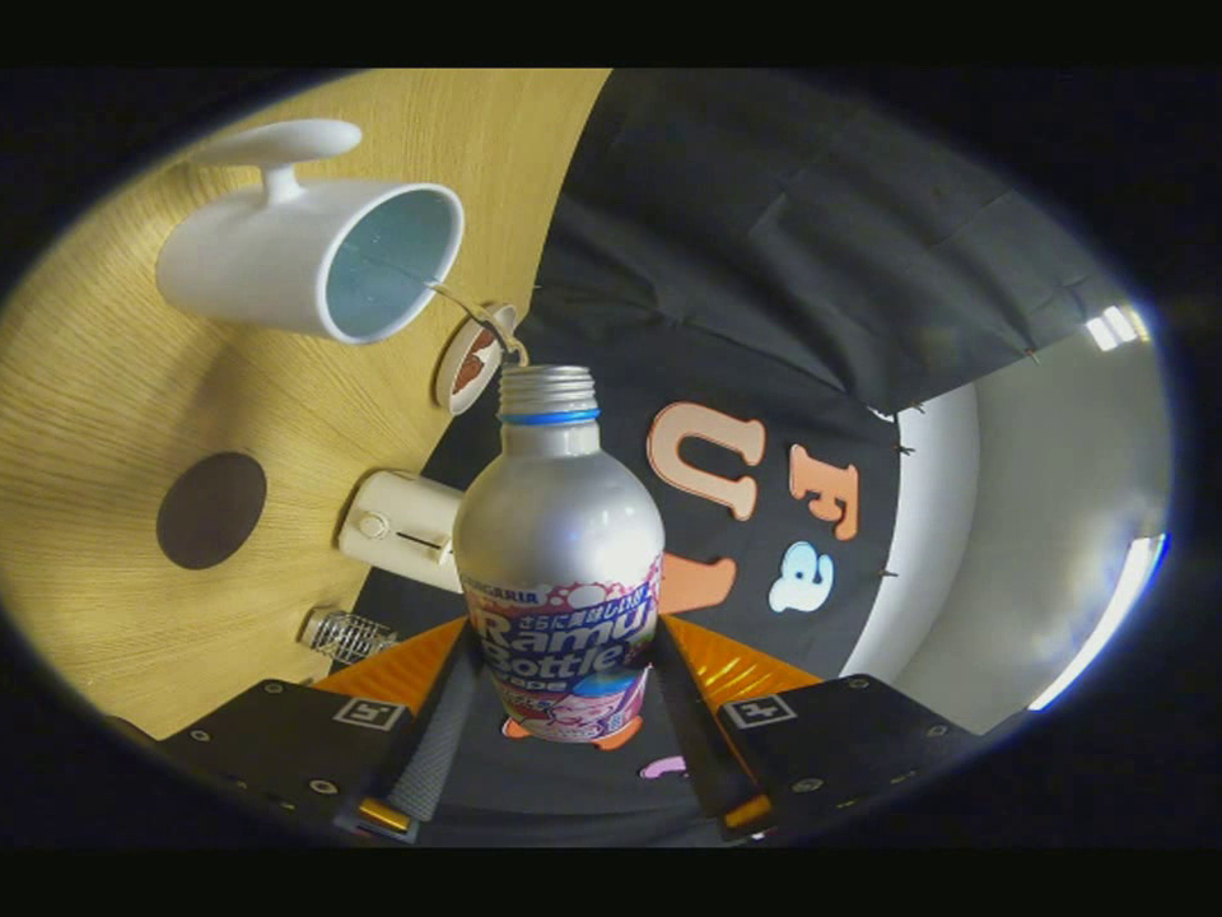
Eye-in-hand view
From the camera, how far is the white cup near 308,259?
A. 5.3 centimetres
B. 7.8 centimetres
B
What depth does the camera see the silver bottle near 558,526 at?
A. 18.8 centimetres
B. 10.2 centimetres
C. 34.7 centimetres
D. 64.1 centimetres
B
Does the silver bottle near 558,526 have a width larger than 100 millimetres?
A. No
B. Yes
A
